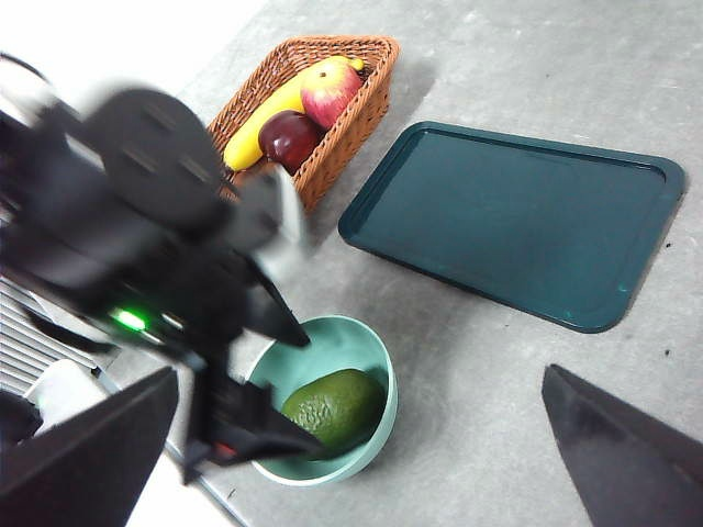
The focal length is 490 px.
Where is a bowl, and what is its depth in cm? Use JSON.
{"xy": [374, 368], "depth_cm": 38.1}
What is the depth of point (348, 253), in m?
0.48
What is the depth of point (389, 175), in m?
0.51
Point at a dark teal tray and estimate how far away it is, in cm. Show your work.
Location: (516, 220)
Opposite edges: (383, 157), (654, 257)
Size in the image = sqrt((654 - 383)**2 + (257 - 157)**2) = 289 px
True size ~ 27.0 cm
Distance from the camera = focal length * true size / size in the image = 490 * 27.0 / 289 = 45.8 cm
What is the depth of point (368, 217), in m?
0.49
